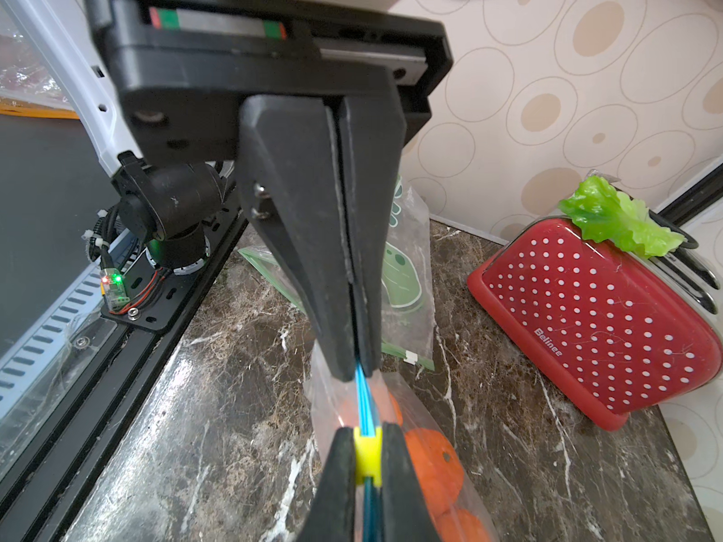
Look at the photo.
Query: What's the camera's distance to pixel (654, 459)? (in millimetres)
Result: ~428 millimetres
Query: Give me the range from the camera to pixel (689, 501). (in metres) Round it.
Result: ~0.41 metres
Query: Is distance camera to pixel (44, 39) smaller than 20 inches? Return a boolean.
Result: True
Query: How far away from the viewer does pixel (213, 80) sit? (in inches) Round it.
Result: ~3 inches
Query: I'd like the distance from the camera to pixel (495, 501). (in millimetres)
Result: ~342 millimetres
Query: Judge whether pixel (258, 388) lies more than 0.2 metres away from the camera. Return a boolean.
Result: True
